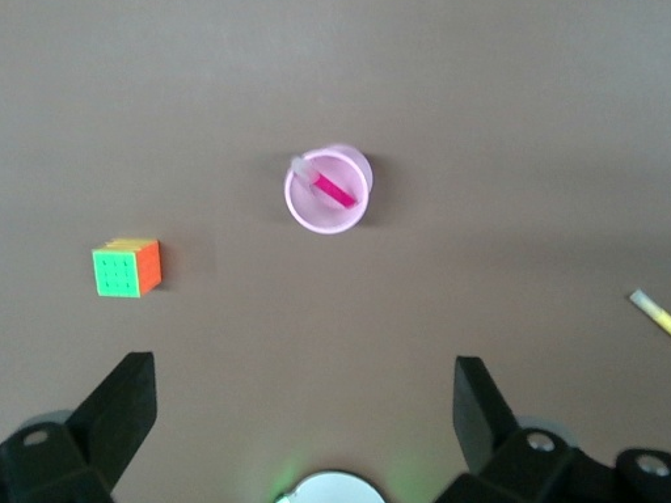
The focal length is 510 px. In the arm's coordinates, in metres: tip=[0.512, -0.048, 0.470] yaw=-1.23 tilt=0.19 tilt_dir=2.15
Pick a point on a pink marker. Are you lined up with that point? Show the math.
Pink marker: pixel (302, 169)
Spot straight below the gripper: (398, 195)
Error right in the image ≈ -0.103 m
Error up in the image ≈ 0.039 m
Image right, in the arm's axes = (cos(yaw), sin(yaw)) = (cos(-1.23), sin(-1.23)) = (0.334, -0.942)
Image up, in the arm's axes = (-sin(yaw), cos(yaw)) = (0.942, 0.334)
Move = error right · image right + error up · image up = -0.103 · (0.334, -0.942) + 0.039 · (0.942, 0.334) = (0.002, 0.110) m
New position = tip + move = (0.512, -0.048) + (0.002, 0.110) = (0.514, 0.062) m
Distance to move = √(0.002² + 0.110²) = 0.110 m
Lined up (within 0.02 m)? 0.110 ≥ 0.02, so no
